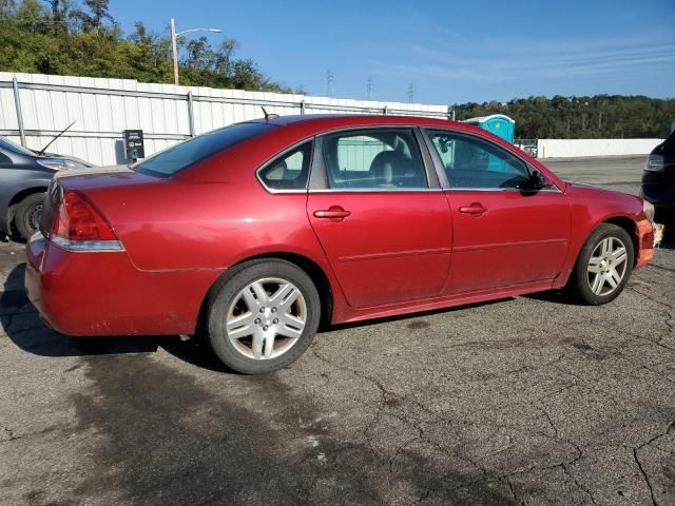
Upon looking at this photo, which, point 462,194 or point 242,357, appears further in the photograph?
point 462,194

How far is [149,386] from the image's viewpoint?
119 inches

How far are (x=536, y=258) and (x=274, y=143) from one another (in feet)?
7.30

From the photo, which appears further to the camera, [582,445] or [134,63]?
[134,63]

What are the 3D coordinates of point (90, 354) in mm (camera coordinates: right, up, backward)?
(-1623, -668, -3445)

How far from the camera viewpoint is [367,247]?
10.9 ft

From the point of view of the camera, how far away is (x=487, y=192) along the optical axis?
3.82m

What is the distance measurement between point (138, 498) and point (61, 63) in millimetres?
33146

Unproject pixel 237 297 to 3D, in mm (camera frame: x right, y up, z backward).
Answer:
(-575, -258, -3027)

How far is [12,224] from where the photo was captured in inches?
266

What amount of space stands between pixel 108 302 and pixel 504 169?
2951 millimetres

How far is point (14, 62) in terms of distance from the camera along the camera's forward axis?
1094 inches

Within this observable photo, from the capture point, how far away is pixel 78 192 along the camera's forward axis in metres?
2.81

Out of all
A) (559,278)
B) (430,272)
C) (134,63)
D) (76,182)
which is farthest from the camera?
(134,63)

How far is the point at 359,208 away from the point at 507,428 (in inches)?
59.7

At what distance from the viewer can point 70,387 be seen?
3.00 metres

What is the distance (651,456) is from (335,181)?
7.21 feet

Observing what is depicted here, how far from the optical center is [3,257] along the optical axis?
20.0 feet

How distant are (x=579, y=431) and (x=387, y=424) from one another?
95 centimetres

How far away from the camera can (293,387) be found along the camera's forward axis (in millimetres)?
3049

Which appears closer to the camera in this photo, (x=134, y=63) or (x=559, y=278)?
(x=559, y=278)

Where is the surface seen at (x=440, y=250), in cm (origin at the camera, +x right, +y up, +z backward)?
(70, 2, -360)

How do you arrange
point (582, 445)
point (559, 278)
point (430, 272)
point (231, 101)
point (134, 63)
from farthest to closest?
point (134, 63) > point (231, 101) > point (559, 278) > point (430, 272) > point (582, 445)
